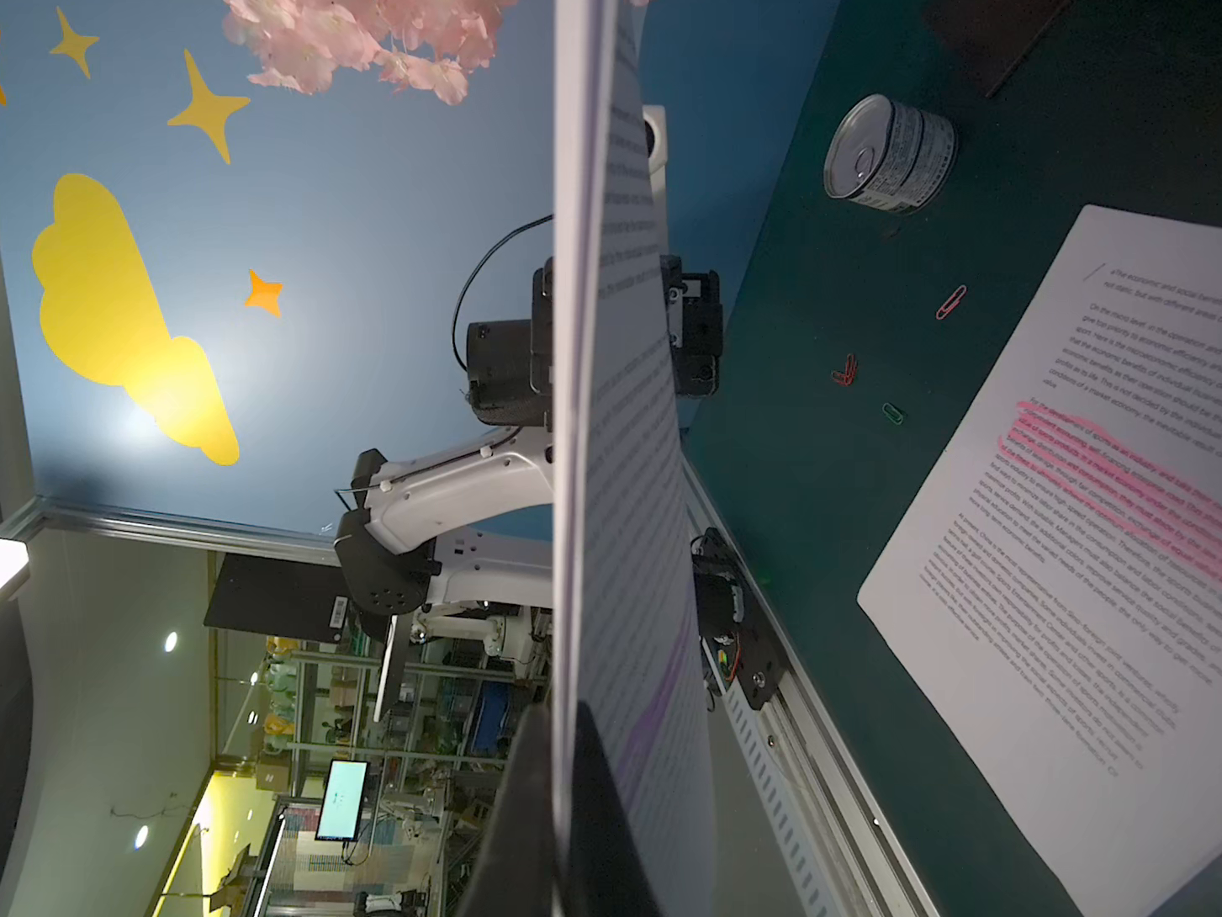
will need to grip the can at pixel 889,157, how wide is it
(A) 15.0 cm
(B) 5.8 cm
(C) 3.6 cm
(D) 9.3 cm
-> D
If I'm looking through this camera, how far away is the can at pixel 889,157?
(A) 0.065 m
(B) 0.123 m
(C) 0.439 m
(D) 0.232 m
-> C
